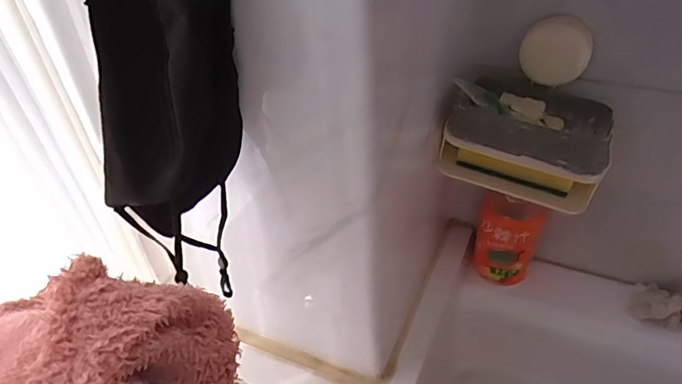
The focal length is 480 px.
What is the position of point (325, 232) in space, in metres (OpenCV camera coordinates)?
(-0.011, 0.028, 0.340)

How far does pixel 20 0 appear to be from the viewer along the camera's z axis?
319 millimetres

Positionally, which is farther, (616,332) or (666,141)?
(616,332)

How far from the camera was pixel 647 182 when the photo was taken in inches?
17.85

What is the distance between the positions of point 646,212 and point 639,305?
0.095 meters

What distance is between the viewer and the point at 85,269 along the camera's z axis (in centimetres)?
18.4

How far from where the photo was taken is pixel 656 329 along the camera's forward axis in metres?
0.476

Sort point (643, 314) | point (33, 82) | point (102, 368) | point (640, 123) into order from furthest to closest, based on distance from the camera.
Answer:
1. point (643, 314)
2. point (640, 123)
3. point (33, 82)
4. point (102, 368)

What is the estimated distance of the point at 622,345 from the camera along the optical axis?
1.603ft

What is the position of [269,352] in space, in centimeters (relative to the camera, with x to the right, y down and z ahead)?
(-7.0, 15.6, 47.0)

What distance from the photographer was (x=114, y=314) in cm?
16.5

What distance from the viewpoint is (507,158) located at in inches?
15.54

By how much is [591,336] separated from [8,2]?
0.578 metres

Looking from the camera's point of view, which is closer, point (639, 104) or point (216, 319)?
point (216, 319)

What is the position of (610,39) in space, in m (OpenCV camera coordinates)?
(0.215, -0.122, 0.385)

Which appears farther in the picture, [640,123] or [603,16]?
[640,123]

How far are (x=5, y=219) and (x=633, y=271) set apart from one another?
58.2 cm

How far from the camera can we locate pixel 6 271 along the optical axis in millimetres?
357

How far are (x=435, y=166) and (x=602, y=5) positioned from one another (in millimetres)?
178

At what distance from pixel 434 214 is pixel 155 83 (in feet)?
1.292

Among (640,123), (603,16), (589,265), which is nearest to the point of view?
(603,16)

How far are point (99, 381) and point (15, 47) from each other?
0.875 ft

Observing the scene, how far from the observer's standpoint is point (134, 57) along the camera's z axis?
24.9 cm
